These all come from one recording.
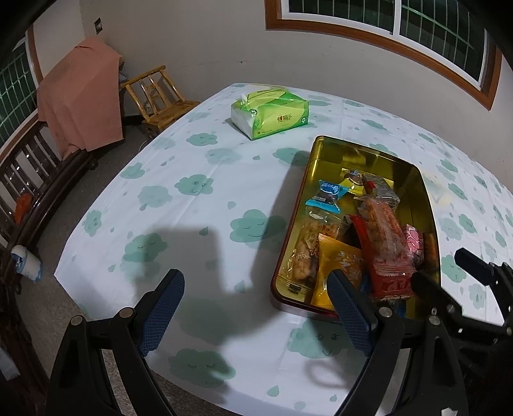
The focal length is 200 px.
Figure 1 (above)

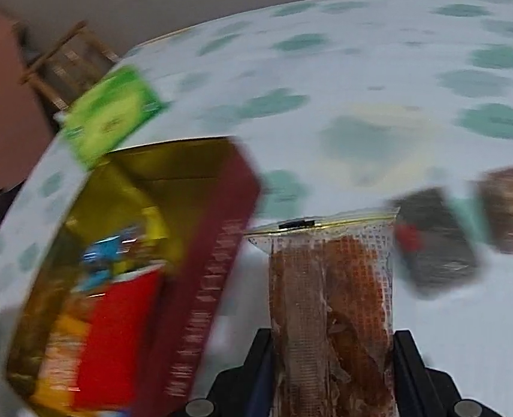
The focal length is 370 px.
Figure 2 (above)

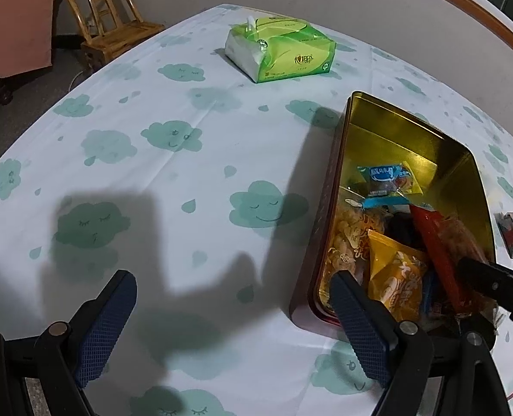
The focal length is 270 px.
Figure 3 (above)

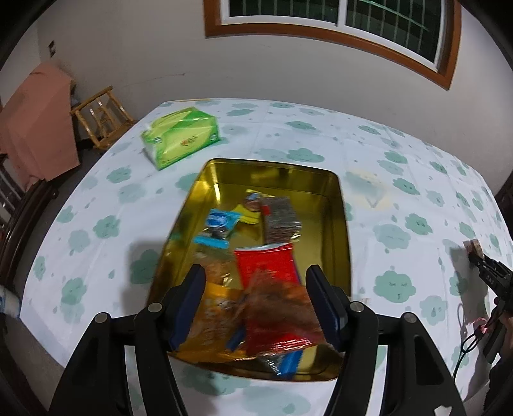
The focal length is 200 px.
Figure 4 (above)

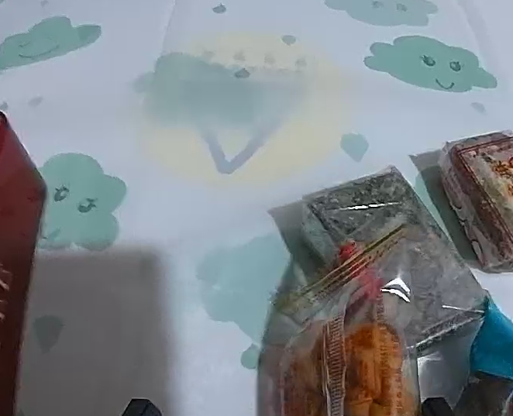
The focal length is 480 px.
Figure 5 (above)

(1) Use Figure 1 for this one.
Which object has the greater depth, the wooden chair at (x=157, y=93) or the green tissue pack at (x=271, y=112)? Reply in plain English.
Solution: Of the wooden chair at (x=157, y=93) and the green tissue pack at (x=271, y=112), the one with the larger depth is the wooden chair.
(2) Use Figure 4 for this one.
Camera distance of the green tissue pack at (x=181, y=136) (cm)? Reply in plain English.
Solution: Relative to the camera, the green tissue pack at (x=181, y=136) sits at a depth of 30.5 cm.
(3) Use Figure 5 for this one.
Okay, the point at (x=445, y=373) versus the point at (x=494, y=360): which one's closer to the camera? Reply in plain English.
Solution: Looking at the point at (x=445, y=373) and the point at (x=494, y=360), what sits nearer the lens is the point at (x=494, y=360).
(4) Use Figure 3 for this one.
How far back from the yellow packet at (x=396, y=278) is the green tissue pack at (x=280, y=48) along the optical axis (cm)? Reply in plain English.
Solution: The green tissue pack at (x=280, y=48) is farther from the camera than the yellow packet at (x=396, y=278) by 13.8 cm.
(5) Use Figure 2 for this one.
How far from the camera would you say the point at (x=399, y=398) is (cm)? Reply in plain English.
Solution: The point at (x=399, y=398) appears at a camera distance of 8.5 cm.
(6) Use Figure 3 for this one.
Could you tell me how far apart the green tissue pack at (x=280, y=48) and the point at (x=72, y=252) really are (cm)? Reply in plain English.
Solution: The point at (x=72, y=252) lies at a distance from the green tissue pack at (x=280, y=48) of about 32.1 cm.
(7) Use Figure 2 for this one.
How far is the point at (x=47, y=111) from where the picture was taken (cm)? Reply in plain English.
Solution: The range from the camera to the point at (x=47, y=111) is 217.5 cm.
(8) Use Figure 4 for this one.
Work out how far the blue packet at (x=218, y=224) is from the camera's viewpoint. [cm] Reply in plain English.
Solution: From where the picture was taken, the blue packet at (x=218, y=224) is about 21.7 cm away.
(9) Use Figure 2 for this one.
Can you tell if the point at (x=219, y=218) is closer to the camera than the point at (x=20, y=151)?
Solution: Yes.
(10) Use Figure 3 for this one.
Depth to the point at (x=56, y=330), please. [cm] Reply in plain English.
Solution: From the look of it, the point at (x=56, y=330) is 5.9 cm from the camera.
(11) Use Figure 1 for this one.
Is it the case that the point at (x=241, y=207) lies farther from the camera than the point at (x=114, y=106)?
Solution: No.
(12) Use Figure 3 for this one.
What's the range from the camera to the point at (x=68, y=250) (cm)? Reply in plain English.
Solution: The camera sees the point at (x=68, y=250) at a depth of 17.1 cm.
